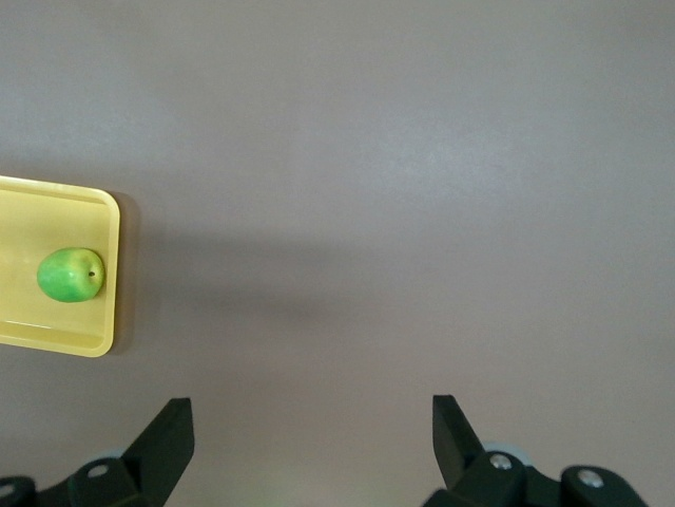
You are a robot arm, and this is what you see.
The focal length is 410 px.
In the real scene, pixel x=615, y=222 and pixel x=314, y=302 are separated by 455 mm, point to point.
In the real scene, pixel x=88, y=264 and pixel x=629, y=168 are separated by 793 mm, point to point.
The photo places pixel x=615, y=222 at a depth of 582 mm.
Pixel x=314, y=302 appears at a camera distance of 633 mm.
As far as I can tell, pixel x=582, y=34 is 549 mm from the camera.
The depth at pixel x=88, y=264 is 599 mm.
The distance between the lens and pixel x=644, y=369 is 610 mm.
